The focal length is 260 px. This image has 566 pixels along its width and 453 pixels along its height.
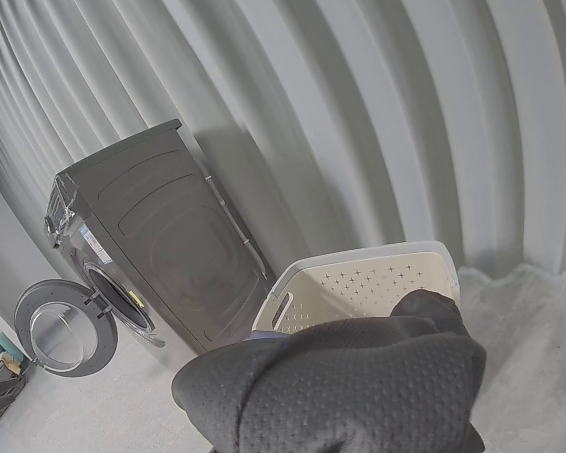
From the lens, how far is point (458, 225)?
0.742 metres

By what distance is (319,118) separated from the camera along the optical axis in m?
0.732

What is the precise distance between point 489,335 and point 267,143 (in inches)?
34.37

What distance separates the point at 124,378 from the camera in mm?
1127

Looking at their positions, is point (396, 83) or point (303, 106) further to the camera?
point (303, 106)

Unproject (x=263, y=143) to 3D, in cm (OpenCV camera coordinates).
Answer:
(-5.9, -26.5, 81.0)

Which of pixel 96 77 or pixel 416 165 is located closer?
pixel 416 165

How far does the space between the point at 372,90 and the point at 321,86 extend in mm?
138

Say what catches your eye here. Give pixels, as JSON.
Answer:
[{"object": "dark garment", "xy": [348, 420]}]

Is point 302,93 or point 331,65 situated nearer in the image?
point 331,65

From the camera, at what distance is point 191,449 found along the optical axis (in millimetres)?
609

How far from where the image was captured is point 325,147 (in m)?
0.798

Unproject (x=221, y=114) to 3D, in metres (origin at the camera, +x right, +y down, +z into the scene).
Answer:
(-0.214, -0.403, 0.887)

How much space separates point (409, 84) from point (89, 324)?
136.7cm

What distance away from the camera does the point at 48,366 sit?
70.2 cm

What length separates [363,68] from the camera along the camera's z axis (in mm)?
632

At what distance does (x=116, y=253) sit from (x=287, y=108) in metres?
0.657

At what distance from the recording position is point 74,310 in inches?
31.75
